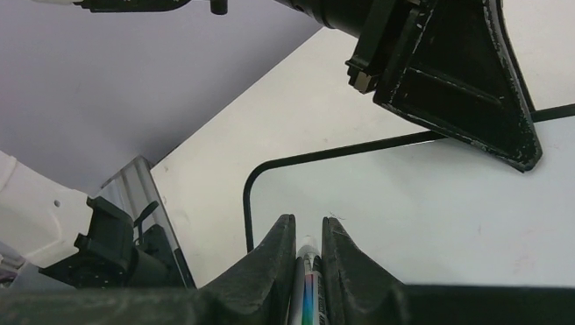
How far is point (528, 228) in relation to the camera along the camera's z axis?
181 mm

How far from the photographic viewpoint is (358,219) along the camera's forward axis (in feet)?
0.748

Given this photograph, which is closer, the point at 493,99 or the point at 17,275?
the point at 493,99

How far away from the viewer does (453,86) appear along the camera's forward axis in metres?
0.179

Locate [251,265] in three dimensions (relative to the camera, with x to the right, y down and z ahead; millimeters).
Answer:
(-9, 25, 93)

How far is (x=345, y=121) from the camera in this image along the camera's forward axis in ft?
1.677

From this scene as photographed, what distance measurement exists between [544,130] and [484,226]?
5.7cm

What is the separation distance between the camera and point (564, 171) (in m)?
0.176

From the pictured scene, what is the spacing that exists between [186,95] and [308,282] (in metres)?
0.639

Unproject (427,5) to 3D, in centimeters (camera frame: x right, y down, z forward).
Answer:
(6.3, -7.1, 17.0)

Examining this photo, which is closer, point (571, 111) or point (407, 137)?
point (571, 111)

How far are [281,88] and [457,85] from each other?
18.34 inches

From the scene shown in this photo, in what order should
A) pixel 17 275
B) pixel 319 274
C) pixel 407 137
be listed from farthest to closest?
pixel 17 275 → pixel 407 137 → pixel 319 274

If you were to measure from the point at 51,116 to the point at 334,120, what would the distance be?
1.436 feet

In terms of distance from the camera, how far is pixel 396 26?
0.595ft

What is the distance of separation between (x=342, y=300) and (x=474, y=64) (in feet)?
0.491

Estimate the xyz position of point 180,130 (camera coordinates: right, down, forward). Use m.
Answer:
(-0.197, -0.058, 0.725)

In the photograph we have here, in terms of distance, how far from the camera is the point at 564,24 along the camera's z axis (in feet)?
1.425

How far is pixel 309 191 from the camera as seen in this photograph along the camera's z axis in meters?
0.247

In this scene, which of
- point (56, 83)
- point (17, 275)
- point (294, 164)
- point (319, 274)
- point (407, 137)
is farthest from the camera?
point (17, 275)

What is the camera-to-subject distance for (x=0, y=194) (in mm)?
331

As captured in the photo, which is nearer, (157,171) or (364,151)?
(364,151)

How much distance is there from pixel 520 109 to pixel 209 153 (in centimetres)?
49.8
